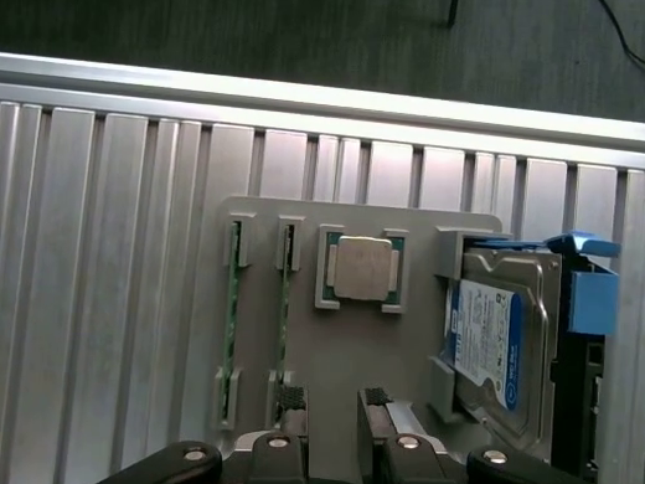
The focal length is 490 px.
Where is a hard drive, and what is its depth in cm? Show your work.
Location: (501, 319)
Endpoints: (495, 434), (505, 249)
Apparent span = sqrt((505 - 495)**2 + (434 - 249)**2) = 185 px
Actual span ~ 9.8 cm
Distance from the camera = focal length * actual span / apparent span = 490 * 9.8 / 185 = 26.0 cm
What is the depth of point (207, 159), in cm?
36.4
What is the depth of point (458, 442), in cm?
35.3
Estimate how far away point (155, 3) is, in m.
1.206
